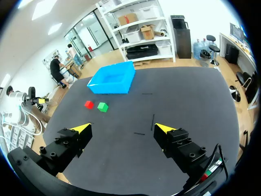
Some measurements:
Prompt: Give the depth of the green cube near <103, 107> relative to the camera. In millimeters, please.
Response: approx. 350 millimeters

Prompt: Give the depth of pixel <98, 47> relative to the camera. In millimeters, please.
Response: approx. 3527 millimeters

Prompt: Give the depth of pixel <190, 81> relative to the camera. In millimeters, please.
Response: approx. 294 millimeters

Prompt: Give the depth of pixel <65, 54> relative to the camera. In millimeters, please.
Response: approx. 3384 millimeters

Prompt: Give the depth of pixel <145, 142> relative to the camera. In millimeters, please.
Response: approx. 226 millimeters

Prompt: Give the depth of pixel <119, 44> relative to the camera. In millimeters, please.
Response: approx. 1651 millimeters

